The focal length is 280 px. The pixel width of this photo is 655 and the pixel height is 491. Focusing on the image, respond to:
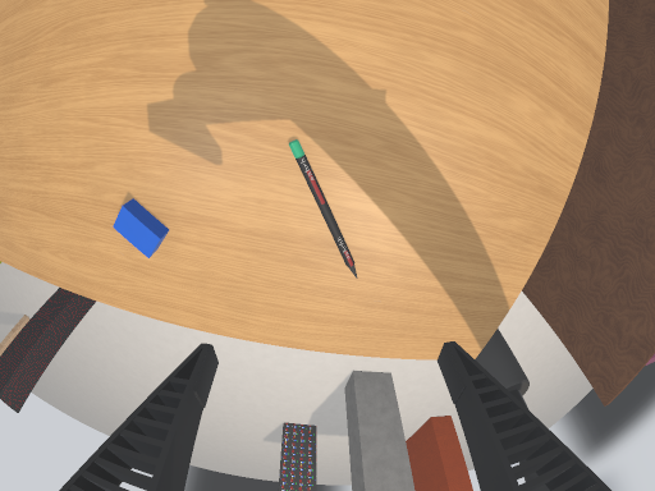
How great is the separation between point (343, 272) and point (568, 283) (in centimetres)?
49.9

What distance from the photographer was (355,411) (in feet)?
4.658

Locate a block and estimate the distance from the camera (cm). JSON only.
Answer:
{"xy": [140, 228], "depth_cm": 20.2}

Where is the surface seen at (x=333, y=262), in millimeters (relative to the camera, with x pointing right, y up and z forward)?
(5, -15, 243)

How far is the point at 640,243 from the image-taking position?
0.257 metres

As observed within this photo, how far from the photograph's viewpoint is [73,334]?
1.560 metres

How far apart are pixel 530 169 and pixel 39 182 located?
1.639 ft

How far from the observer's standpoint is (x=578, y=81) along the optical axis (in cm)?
15.7

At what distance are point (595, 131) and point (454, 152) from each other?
496 mm

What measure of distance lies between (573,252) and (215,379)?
6.640 ft

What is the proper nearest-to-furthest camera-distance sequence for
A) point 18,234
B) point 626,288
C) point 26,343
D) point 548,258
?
point 18,234, point 626,288, point 548,258, point 26,343

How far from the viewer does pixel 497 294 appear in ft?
0.881

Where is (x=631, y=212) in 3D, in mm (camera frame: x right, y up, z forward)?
(521, 56, 279)

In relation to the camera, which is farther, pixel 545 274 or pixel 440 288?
pixel 545 274

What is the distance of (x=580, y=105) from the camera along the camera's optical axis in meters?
0.168

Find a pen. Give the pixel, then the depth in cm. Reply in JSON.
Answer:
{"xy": [323, 203], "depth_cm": 20.9}

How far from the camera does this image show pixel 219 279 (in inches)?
9.82

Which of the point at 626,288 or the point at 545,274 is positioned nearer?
the point at 626,288

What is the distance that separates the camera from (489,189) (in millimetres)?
212
